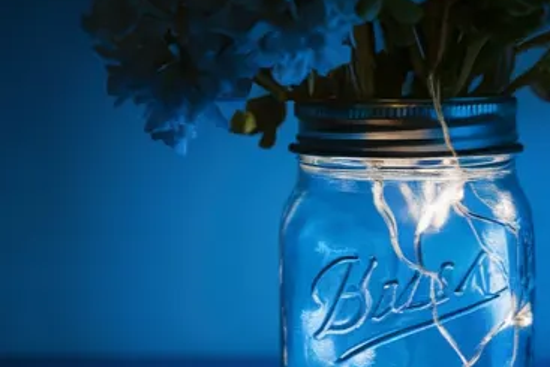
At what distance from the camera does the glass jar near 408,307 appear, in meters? 0.662 meters
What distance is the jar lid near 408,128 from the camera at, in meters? 0.645 meters
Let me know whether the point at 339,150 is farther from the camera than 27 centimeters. Yes
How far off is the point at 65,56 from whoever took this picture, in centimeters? 82.5 centimeters
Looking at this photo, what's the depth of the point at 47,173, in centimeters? 83.0 centimeters
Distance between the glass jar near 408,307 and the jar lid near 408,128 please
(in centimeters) 6.1 centimeters
